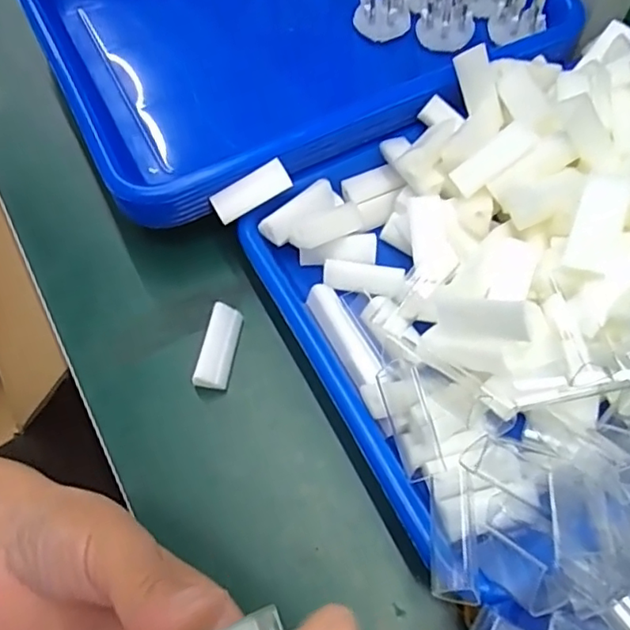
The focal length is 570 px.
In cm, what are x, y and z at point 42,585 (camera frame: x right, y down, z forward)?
(-9.1, 9.0, 19.2)

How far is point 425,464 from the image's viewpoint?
27.6cm

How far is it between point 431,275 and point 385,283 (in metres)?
0.026

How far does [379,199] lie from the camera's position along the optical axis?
0.353 m

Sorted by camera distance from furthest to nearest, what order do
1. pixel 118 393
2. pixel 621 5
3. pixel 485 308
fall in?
pixel 621 5, pixel 118 393, pixel 485 308

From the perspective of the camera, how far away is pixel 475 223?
30.6 centimetres

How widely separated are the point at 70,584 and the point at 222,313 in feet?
0.536

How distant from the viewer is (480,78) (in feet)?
1.109

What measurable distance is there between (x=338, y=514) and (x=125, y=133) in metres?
0.258

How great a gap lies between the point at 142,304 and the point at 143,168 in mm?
84

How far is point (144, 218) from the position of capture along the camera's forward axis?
325 millimetres

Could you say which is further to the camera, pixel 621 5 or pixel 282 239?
pixel 621 5

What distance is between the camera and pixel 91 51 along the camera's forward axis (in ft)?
1.262

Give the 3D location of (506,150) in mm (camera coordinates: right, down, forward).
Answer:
(100, -85, 298)

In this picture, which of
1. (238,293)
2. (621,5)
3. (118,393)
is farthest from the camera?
(621,5)

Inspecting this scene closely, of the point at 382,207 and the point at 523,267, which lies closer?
the point at 523,267

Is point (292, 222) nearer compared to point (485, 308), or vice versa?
point (485, 308)

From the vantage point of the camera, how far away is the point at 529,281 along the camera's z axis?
288mm

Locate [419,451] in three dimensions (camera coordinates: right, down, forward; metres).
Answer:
(0.051, 0.067, 0.282)

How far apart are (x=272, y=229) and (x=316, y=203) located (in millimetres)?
31

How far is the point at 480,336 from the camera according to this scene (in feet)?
0.891

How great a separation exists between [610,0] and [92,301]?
39.1 centimetres

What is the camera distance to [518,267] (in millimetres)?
287
